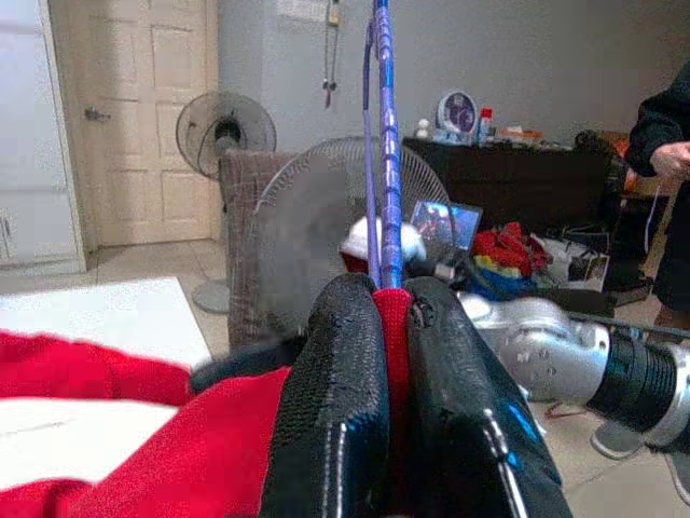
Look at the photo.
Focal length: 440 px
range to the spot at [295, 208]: 79.3cm.
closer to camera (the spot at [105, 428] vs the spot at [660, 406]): The spot at [660, 406].
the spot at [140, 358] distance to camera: 43.2cm.
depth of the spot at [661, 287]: 111.0cm.
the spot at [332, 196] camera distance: 81.1cm.
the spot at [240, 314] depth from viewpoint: 98.4cm.
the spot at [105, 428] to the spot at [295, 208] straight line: 52.0cm.
